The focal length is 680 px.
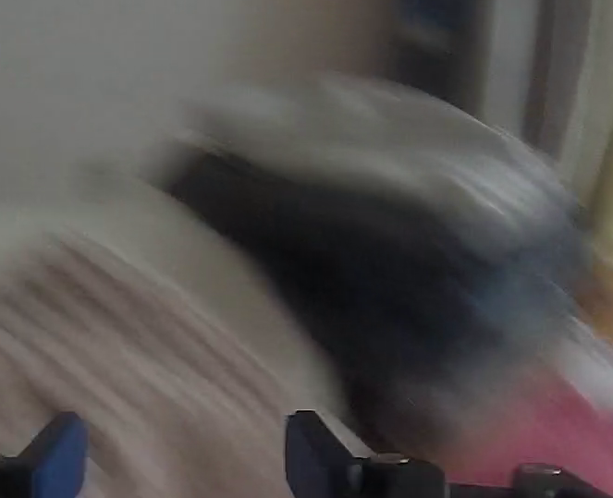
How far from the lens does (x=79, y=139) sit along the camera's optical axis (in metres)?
1.056

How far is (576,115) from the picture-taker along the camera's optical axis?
1356mm

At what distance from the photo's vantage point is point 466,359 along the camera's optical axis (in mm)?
404

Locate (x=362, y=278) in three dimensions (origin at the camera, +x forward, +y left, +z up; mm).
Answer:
(364, -30, -15)

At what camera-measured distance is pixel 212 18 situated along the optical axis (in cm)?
110.3

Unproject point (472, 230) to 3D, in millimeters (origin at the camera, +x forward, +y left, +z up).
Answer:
(369, -91, 10)

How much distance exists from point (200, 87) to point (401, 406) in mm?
887

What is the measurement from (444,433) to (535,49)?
43.65 inches

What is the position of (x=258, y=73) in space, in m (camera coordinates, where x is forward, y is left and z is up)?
(1.208, 0.081, 0.316)

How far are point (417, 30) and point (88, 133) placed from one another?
694 mm

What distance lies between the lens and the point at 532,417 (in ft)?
1.559

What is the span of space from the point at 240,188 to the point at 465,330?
15.4cm

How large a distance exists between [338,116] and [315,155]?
0.054 m

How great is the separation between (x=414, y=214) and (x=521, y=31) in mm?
1067

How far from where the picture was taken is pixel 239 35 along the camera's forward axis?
1.150m

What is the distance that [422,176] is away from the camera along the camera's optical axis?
37.4cm

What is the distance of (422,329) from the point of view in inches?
14.77

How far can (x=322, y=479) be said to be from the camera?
0.331 ft
